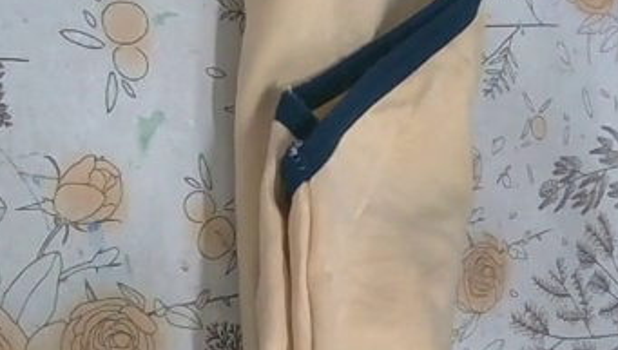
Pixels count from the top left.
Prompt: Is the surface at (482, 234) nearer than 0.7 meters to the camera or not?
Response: yes

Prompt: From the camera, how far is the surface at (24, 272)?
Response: 18.3 centimeters

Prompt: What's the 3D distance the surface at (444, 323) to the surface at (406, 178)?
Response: 4.6 centimeters

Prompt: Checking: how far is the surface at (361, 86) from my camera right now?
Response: 21.3 centimeters

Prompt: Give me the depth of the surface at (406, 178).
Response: 22.7 centimeters

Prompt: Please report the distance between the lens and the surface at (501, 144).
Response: 29.4 centimeters

